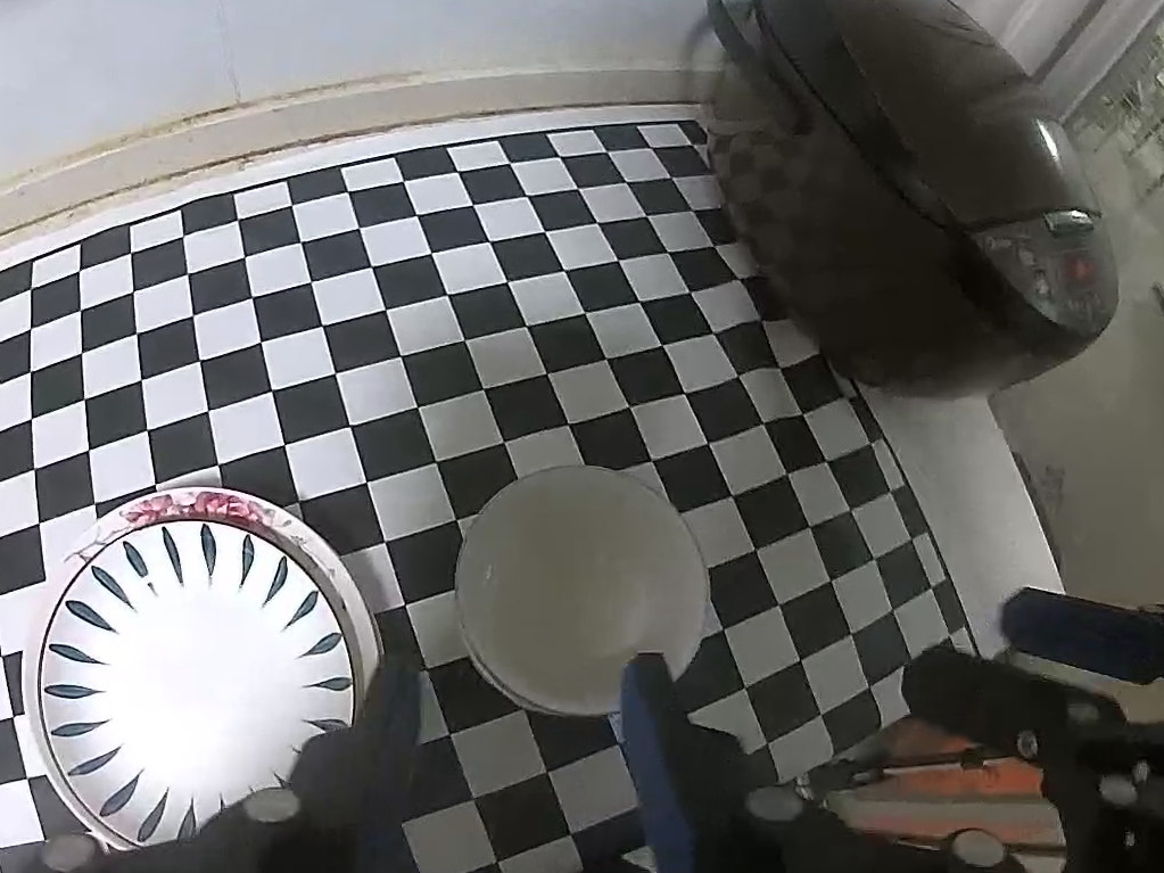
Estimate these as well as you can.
Prompt: Tell me how far it is between the white bowl at (577, 577) and the leaf-patterned plate at (191, 653). I need it in millimetres. A rough figure will do.
Response: 204 mm

Prompt: From the camera, how far is the leaf-patterned plate at (191, 653) (millimetres)? A rough figure will do.
Response: 329 mm

Prompt: Do you know how wide the white bowl at (577, 577) is (millimetres)? A rough figure will do.
Response: 109 mm

Prompt: Tell me the distance from the viewpoint to the white bowl at (577, 577). I need it in millimetres. A rough figure will do.
Response: 294 mm

